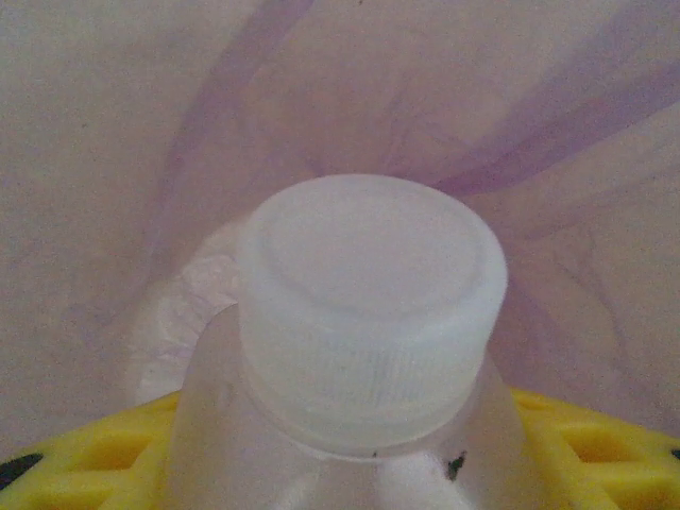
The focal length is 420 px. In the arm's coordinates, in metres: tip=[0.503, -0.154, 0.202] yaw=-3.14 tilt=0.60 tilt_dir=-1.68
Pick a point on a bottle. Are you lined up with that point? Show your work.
Bottle: at (347, 390)
Where the gripper would land if lowered vertically: (351, 412)
Offset right in the image ≈ -0.003 m
Offset up in the image ≈ 0.011 m
Image right, in the arm's axes = (cos(yaw), sin(yaw)) = (cos(-3.14), sin(-3.14)) = (-1.000, -0.002)
Image up, in the arm's axes = (-sin(yaw), cos(yaw)) = (0.002, -1.000)
Move = offset right × image right + offset up × image up = -0.003 × (-1.000, -0.002) + 0.011 × (0.002, -1.000) = (0.003, -0.011) m
Target = tip + move = (0.503, -0.154) + (0.003, -0.011) = (0.506, -0.165) m
Distance to move = √(0.003² + (-0.011)²) = 0.011 m
Lined up (within 0.02 m)? 0.011 < 0.02, so yes
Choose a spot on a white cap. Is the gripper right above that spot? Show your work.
White cap: at (374, 282)
Where the gripper would land if lowered vertically: (351, 412)
Offset right in the image ≈ 0.001 m
Offset up in the image ≈ 0.026 m
Image right, in the arm's axes = (cos(yaw), sin(yaw)) = (cos(-3.14), sin(-3.14)) = (-1.000, -0.002)
Image up, in the arm's axes = (-sin(yaw), cos(yaw)) = (0.002, -1.000)
Move = offset right × image right + offset up × image up = 0.001 × (-1.000, -0.002) + 0.026 × (0.002, -1.000) = (-0.001, -0.026) m
Target = tip + move = (0.503, -0.154) + (-0.001, -0.026) = (0.502, -0.180) m
Distance to move = √((-0.001)² + (-0.026)²) = 0.026 m
Lined up (within 0.02 m)? 0.026 ≥ 0.02, so no
